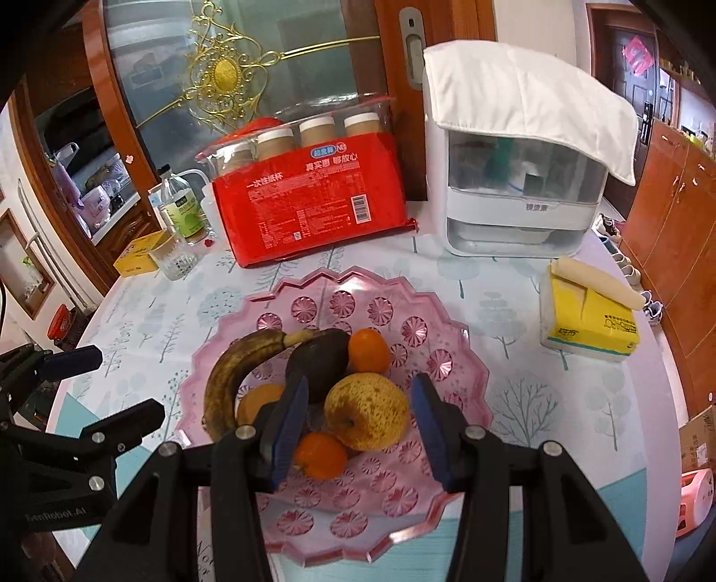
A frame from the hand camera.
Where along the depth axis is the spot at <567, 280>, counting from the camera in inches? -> 9.8 inches.
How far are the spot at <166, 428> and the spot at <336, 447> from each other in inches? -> 9.5 inches.
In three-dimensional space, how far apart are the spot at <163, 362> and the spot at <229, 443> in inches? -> 14.5 inches.
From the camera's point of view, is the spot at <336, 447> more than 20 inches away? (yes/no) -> No.
